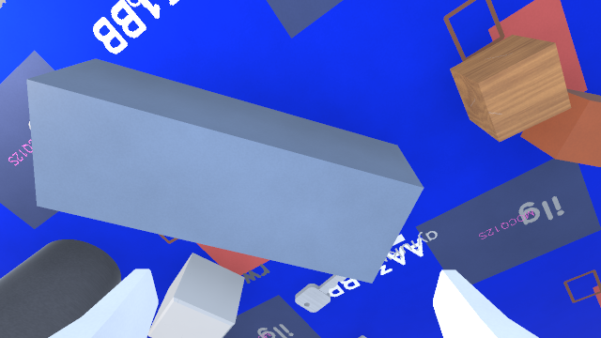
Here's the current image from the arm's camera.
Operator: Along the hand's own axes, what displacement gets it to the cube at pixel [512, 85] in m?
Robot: Right: 0.089m, up: 0.064m, forward: 0.046m.
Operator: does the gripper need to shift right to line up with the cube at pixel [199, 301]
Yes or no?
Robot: No.
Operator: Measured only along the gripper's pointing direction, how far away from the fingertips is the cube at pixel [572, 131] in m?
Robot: 0.047m.
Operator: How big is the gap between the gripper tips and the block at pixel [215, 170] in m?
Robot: 0.057m.
